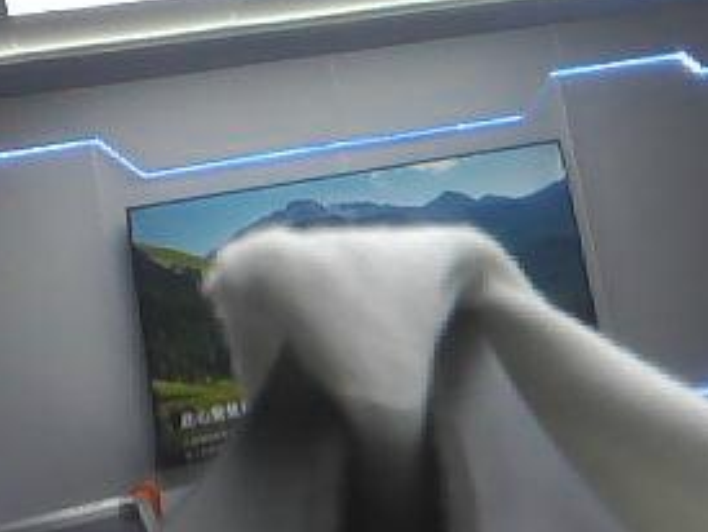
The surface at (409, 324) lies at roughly 0.110 m from the camera.
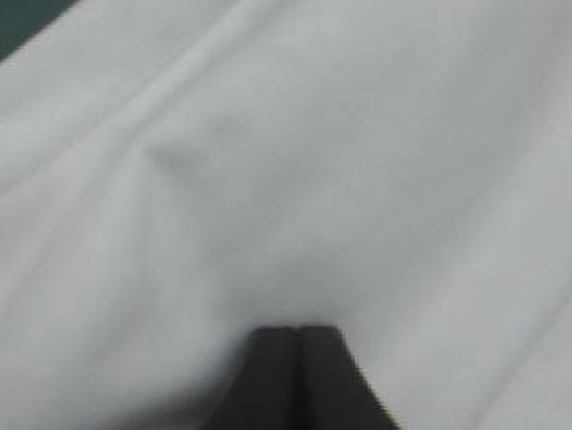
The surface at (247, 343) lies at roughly 0.120 m from the camera.
